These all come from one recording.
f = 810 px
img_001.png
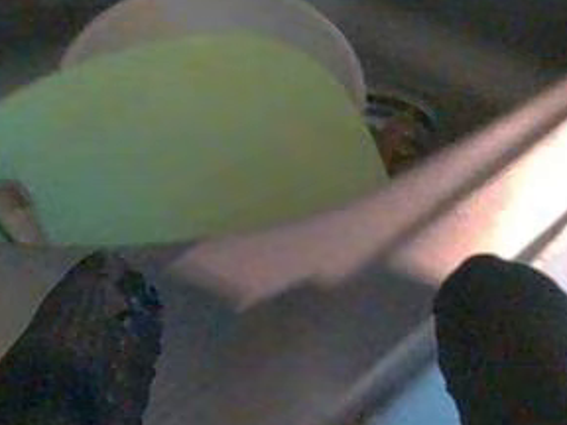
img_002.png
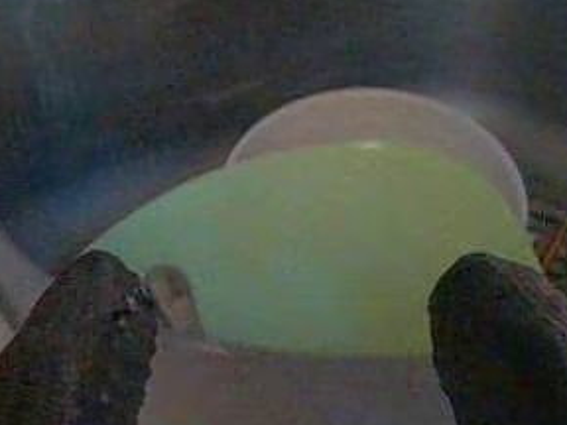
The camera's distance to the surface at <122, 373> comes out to 8.7 centimetres.
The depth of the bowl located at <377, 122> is 48.8 centimetres.
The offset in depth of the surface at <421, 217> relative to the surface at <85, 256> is 29.4 centimetres.
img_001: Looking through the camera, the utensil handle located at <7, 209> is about 36.6 centimetres away.
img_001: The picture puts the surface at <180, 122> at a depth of 37.8 centimetres.
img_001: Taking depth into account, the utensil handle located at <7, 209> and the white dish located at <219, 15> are 18.0 centimetres apart.
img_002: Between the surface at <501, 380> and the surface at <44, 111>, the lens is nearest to the surface at <501, 380>.
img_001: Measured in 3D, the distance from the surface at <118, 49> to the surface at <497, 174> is 32.3 centimetres.
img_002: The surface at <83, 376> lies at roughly 7.5 centimetres from the camera.
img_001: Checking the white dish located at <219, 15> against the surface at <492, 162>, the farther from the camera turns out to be the white dish located at <219, 15>.
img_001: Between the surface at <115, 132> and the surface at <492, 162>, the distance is 23.9 centimetres.
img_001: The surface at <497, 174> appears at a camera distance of 17.7 centimetres.
